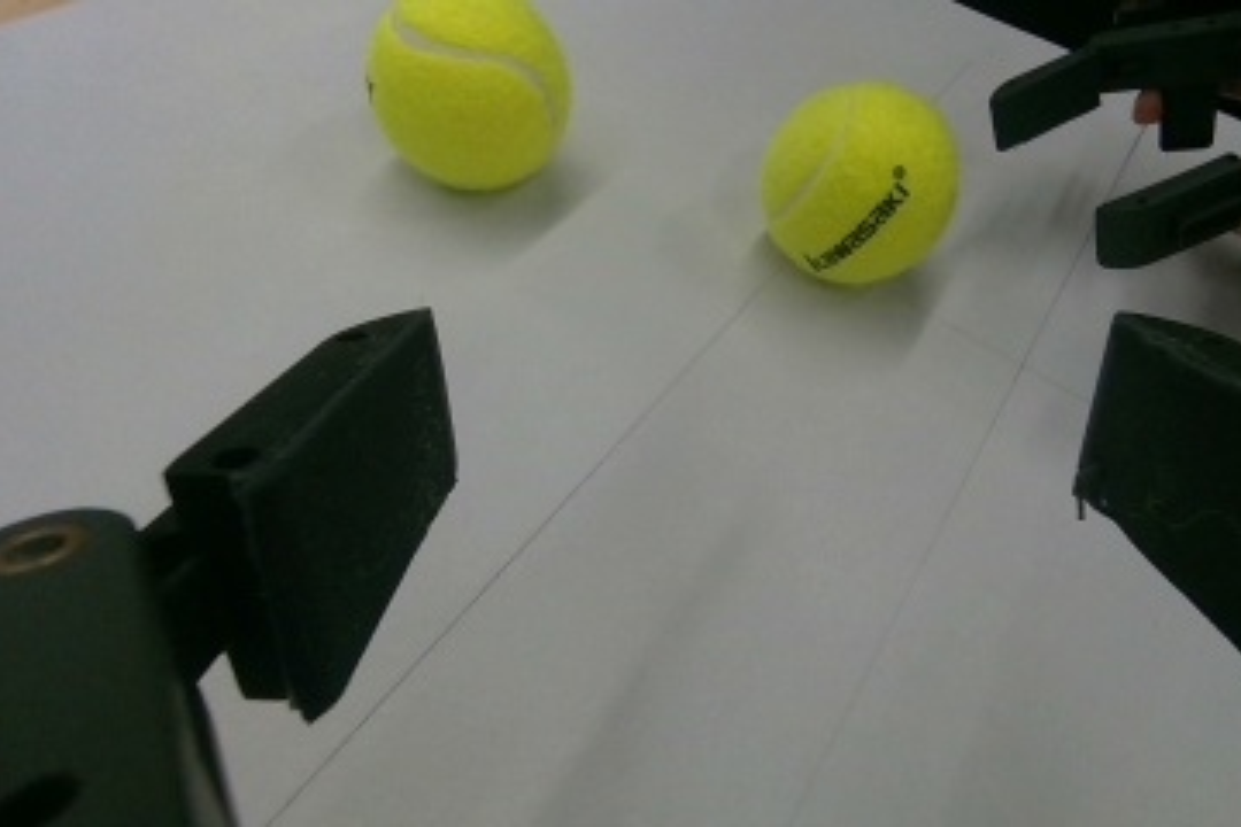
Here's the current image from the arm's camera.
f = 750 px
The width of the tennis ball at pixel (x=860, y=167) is 6.2 cm.
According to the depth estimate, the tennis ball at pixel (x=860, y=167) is 22.7 cm from the camera.
